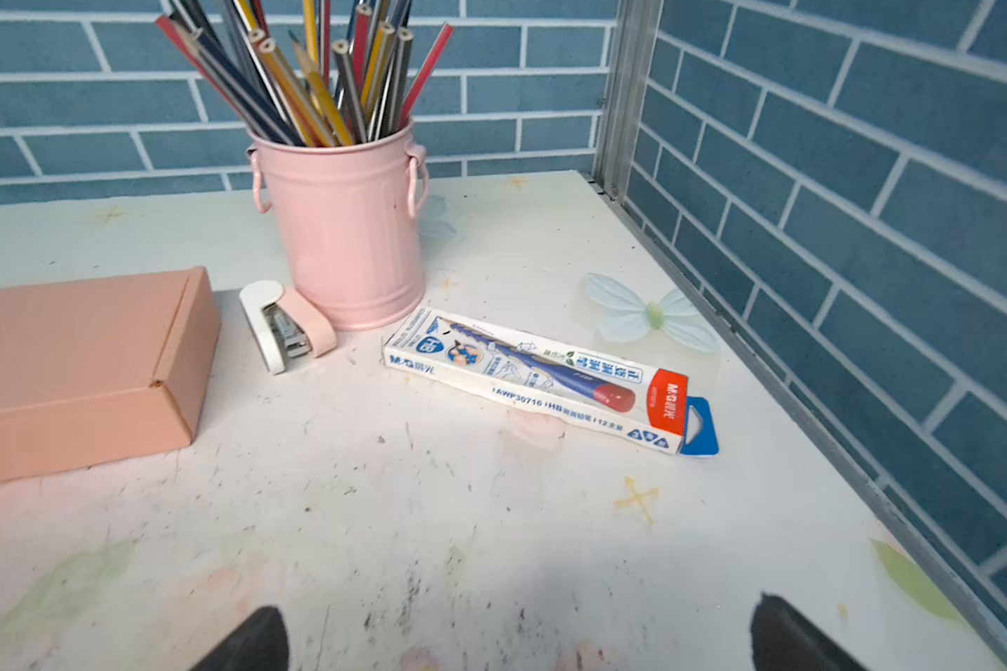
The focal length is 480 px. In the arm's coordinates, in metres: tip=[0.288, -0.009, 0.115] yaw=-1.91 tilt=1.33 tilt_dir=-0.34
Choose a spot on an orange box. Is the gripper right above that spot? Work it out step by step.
Orange box: at (7, 363)
Where the gripper would land: below the picture
Gap right in the picture ≈ -0.246 m
Gap up in the picture ≈ 0.139 m
Picture right, in the arm's axes = (cos(yaw), sin(yaw)) = (cos(-1.91), sin(-1.91)) = (-0.333, -0.943)
Picture up, in the arm's axes = (-sin(yaw), cos(yaw)) = (0.943, -0.333)
Move = gap right * picture right + gap up * picture up = -0.246 * (-0.333, -0.943) + 0.139 * (0.943, -0.333) = (0.213, 0.186) m
Goal = tip + move = (0.288, -0.009) + (0.213, 0.186) = (0.501, 0.177) m
Distance to move = sqrt(0.213^2 + 0.186^2) = 0.283 m
Lined up (within 0.02 m)? 0.283 >= 0.02, so no
